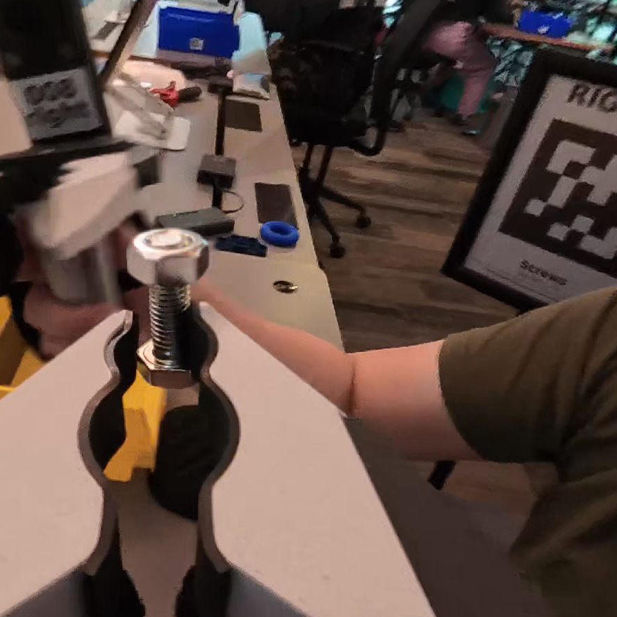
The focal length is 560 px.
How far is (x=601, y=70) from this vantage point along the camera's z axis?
0.74 meters

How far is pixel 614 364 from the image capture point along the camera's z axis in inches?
16.04

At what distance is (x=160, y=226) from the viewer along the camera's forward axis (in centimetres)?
88.3

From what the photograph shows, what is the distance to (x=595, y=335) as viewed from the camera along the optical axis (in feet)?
1.37

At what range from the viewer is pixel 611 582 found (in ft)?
1.28

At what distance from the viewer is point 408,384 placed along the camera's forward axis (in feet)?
1.56

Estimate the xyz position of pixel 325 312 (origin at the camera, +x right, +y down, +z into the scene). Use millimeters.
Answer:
(11, 8, 771)

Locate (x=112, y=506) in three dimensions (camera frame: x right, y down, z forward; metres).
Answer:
(-0.028, 0.028, 0.072)

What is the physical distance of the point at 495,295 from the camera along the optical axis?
35.52 inches

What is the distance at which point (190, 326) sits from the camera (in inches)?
5.01

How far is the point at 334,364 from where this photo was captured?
19.64 inches
